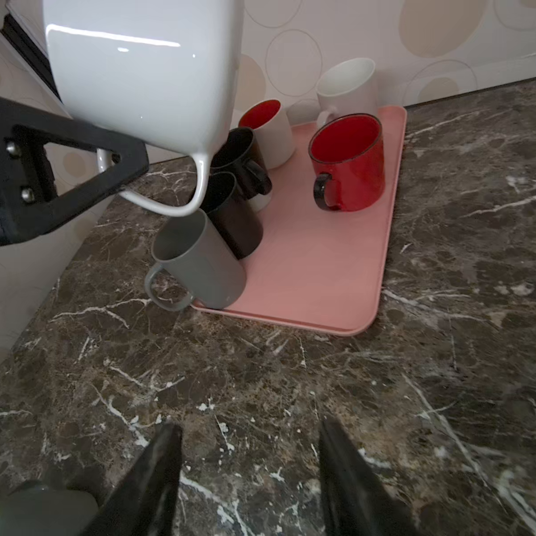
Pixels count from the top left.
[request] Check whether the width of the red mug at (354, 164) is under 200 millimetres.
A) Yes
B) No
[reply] A)
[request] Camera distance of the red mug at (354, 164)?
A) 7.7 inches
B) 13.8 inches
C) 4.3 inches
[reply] B)
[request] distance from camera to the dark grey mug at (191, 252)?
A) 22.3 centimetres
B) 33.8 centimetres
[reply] B)
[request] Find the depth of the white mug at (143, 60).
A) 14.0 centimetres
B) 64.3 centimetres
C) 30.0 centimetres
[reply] A)
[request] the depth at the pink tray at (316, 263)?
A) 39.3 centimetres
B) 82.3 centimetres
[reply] A)
